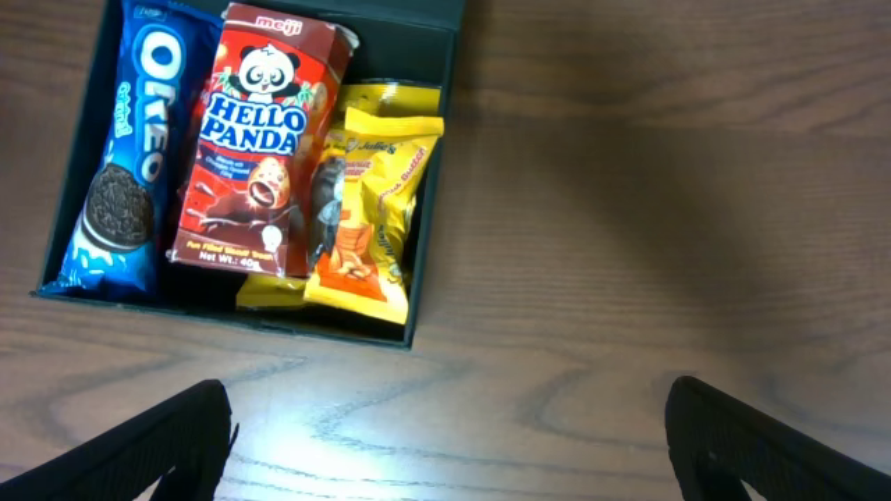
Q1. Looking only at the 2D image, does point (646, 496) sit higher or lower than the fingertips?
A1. lower

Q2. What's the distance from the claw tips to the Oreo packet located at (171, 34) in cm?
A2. 26.9 cm

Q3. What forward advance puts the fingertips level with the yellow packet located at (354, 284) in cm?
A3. 13.9 cm

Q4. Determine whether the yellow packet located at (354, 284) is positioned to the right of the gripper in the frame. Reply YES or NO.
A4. NO

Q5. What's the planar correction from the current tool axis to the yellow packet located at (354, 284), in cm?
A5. left: 4.7 cm, down: 4.6 cm

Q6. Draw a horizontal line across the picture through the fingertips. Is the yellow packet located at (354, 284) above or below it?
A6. above

